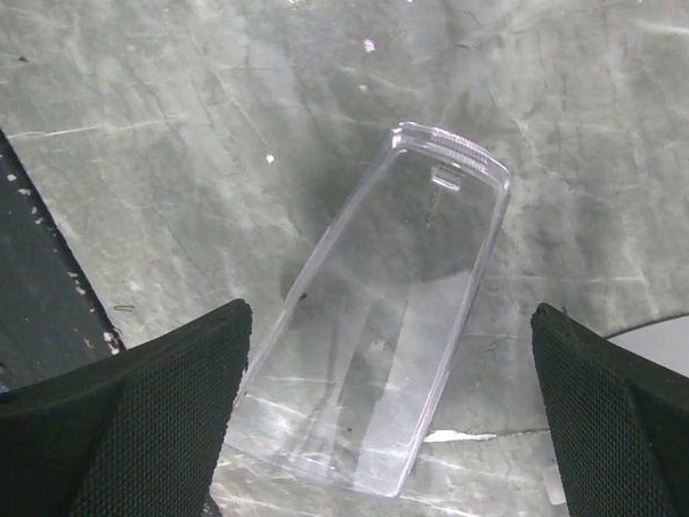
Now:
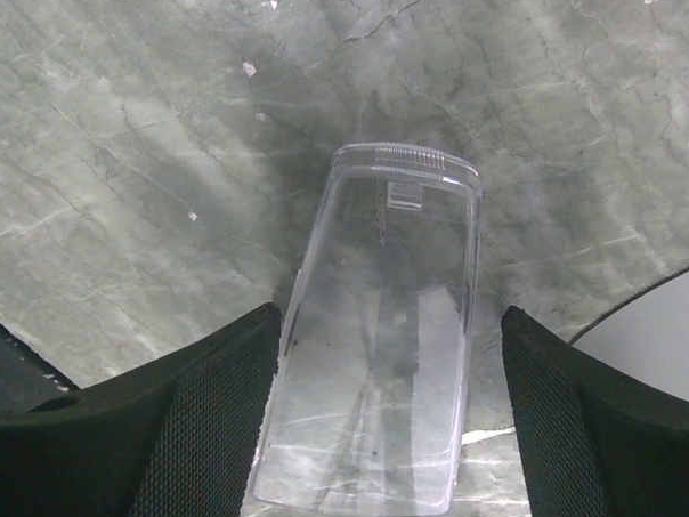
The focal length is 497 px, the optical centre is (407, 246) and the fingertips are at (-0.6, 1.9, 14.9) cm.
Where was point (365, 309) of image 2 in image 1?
[391, 283]
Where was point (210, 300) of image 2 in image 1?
[254, 240]
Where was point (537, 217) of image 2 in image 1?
[565, 240]
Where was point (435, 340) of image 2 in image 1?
[441, 328]
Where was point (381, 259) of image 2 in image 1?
[422, 241]
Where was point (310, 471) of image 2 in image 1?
[282, 434]
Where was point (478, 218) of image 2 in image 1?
[504, 214]
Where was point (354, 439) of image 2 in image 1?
[335, 411]
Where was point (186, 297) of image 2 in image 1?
[233, 231]
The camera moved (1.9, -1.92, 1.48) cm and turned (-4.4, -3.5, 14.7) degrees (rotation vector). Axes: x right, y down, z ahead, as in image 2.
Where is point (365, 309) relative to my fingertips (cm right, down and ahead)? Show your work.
Match in image 1: (391, 283)
Lens distortion: small
Without the rotation = (391, 283) rotated by (4.4, 3.5, -14.7) degrees = (426, 244)
Parallax in y = 244 - 309 = -65 px
Pixels from centre = 244 - 246 = -2 px
Depth = (focal length × move down - pixels from centre × move ahead) / parallax = (497 × (-1.92) - (-2) × 1.48) / (-65) = (-954.24 - (-2.96)) / (-65) = -951.28 / (-65) = 14.6 cm
Right of the camera = (x - centre x) × depth / focal length = (365 - 407) × 14.6 / 497 = -1.2 cm
Down from the camera = (y - centre y) × depth / focal length = (309 - 246) × 14.6 / 497 = 1.9 cm
From the fingertips = (right, down, depth) - fingertips = (-1.2, 1.9, 14.6) - (-0.6, 1.9, 14.9) = (-0.6, 0.0, -0.3) cm
Is that point where the fingertips would close? yes
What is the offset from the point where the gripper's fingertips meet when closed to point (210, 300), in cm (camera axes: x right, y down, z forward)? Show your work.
Match in image 1: (254, 240)
Lens distortion: small
Without the rotation = (254, 240) rotated by (4.4, 3.5, -14.7) degrees = (285, 237)
Parallax in x = 285 - 210 = 75 px
Pixels from centre = 285 - 407 = -122 px
Depth = (focal length × move right - pixels from centre × move ahead) / parallax = (497 × 1.9 - (-122) × 1.48) / 75 = (944.3 - (-180.56)) / 75 = 1124.86 / 75 = 15.0 cm
Right of the camera = (x - centre x) × depth / focal length = (210 - 407) × 15.0 / 497 = -5.9 cm
Down from the camera = (y - centre y) × depth / focal length = (300 - 246) × 15.0 / 497 = 1.6 cm
From the fingertips = (right, down, depth) - fingertips = (-5.9, 1.6, 15.0) - (-0.6, 1.9, 14.9) = (-5.3, -0.3, 0.1) cm
Is that point where the fingertips would close? no
